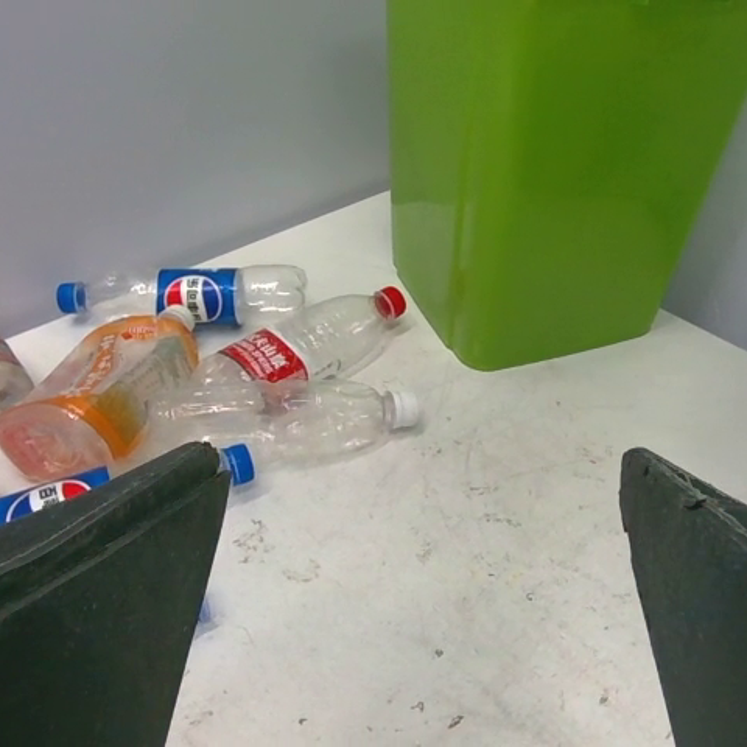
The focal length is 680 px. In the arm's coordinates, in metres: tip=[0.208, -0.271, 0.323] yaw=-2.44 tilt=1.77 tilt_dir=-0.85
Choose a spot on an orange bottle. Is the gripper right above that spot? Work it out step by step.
Orange bottle: pixel (72, 428)
Going straight down, the gripper lands: below the picture
Offset right in the picture: about -0.235 m
Offset up in the picture: about 0.232 m
Picture right, in the arm's axes = (cos(yaw), sin(yaw)) = (cos(-2.44), sin(-2.44)) = (-0.764, -0.645)
Picture up, in the arm's axes = (-sin(yaw), cos(yaw)) = (0.645, -0.764)
Move = offset right * picture right + offset up * picture up = -0.235 * (-0.764, -0.645) + 0.232 * (0.645, -0.764) = (0.329, -0.026) m
Goal = tip + move = (0.208, -0.271) + (0.329, -0.026) = (0.537, -0.297) m
Length of the move = sqrt(0.329^2 + (-0.026)^2) = 0.330 m
Lined up (within 0.02 m)? 0.330 >= 0.02, so no
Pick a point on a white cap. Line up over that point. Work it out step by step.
White cap: pixel (405, 416)
Going straight down, the gripper lands: below the picture
Offset right in the picture: about -0.004 m
Offset up in the picture: about 0.319 m
Picture right, in the arm's axes = (cos(yaw), sin(yaw)) = (cos(-2.44), sin(-2.44)) = (-0.764, -0.645)
Picture up, in the arm's axes = (-sin(yaw), cos(yaw)) = (0.645, -0.764)
Move = offset right * picture right + offset up * picture up = -0.004 * (-0.764, -0.645) + 0.319 * (0.645, -0.764) = (0.209, -0.241) m
Goal = tip + move = (0.208, -0.271) + (0.209, -0.241) = (0.417, -0.512) m
Length of the move = sqrt(0.209^2 + (-0.241)^2) = 0.319 m
Lined up to begin with (within 0.02 m)? 0.319 >= 0.02, so no
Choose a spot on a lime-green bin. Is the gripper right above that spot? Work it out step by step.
Lime-green bin: pixel (567, 100)
Going straight down, the gripper lands: below the picture
Offset right in the picture: about 0.093 m
Offset up in the picture: about 0.399 m
Picture right, in the arm's axes = (cos(yaw), sin(yaw)) = (cos(-2.44), sin(-2.44)) = (-0.764, -0.645)
Picture up, in the arm's axes = (-sin(yaw), cos(yaw)) = (0.645, -0.764)
Move = offset right * picture right + offset up * picture up = 0.093 * (-0.764, -0.645) + 0.399 * (0.645, -0.764) = (0.186, -0.365) m
Goal = tip + move = (0.208, -0.271) + (0.186, -0.365) = (0.394, -0.636) m
Length of the move = sqrt(0.186^2 + (-0.365)^2) = 0.410 m
Lined up (within 0.02 m)? 0.410 >= 0.02, so no
